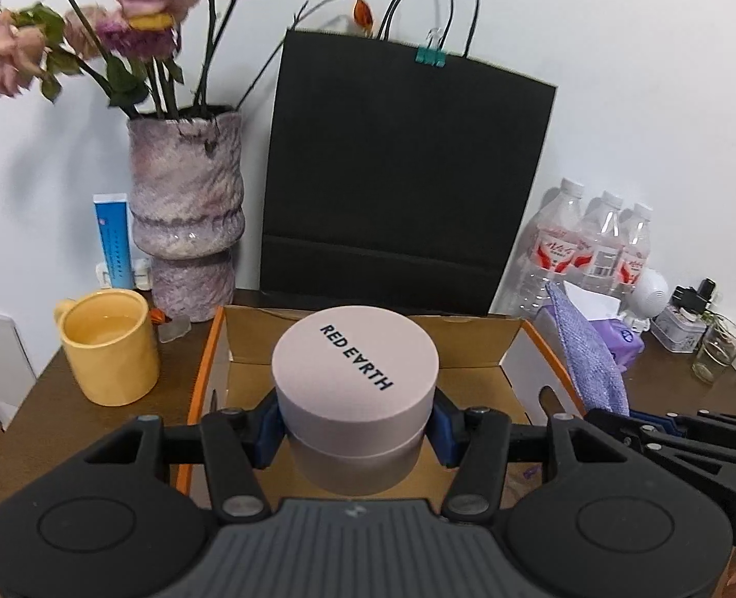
By my estimate, the surface at (253, 274) is 0.498 m from the camera.
By my estimate, the surface at (376, 389) is 0.109 m from the camera.
By my estimate, the surface at (552, 37) is 0.357 m from the camera.
By my estimate, the surface at (441, 156) is 0.330 m from the camera.
By my estimate, the surface at (367, 199) is 0.349 m from the camera.
By my estimate, the surface at (60, 180) is 0.417 m from the camera.
From where the picture was taken, the surface at (117, 415) is about 0.293 m away.
A string stretched from the surface at (253, 274) to the surface at (376, 389) would measure 0.423 m.
